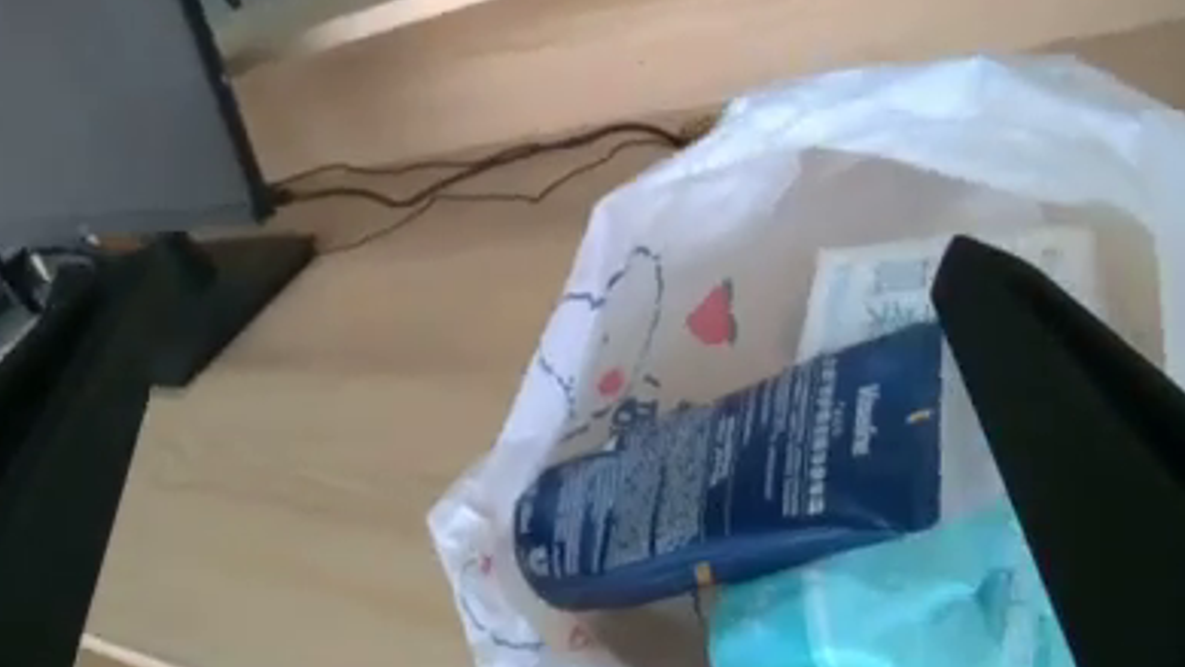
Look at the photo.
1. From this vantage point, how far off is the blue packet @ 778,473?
0.303 meters.
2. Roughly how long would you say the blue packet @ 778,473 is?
0.139 meters.
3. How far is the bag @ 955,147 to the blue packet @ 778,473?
0.131 meters.
